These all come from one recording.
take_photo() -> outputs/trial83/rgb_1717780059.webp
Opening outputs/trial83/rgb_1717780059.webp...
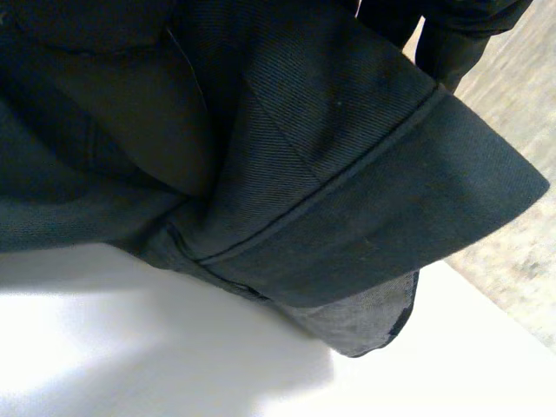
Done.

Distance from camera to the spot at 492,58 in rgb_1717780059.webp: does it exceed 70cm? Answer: No.
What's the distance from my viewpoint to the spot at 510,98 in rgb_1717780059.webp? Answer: 48.5cm.
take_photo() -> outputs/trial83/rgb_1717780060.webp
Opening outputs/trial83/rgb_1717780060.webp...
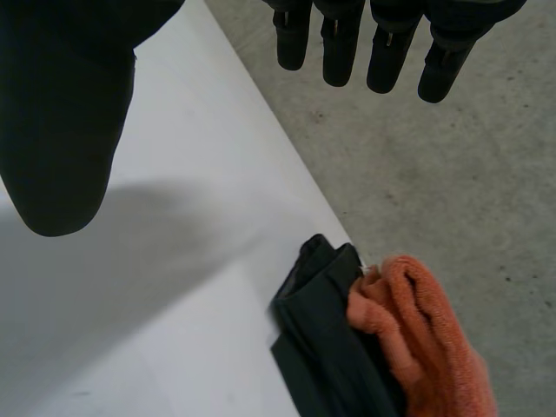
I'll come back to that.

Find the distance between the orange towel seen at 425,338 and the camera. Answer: 25.9cm.
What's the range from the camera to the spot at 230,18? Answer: 68.9cm.
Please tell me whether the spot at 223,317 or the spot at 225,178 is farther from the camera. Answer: The spot at 225,178.
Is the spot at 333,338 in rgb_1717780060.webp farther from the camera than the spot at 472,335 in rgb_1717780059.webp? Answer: No.
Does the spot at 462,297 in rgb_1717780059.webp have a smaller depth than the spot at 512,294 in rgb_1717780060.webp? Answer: Yes.
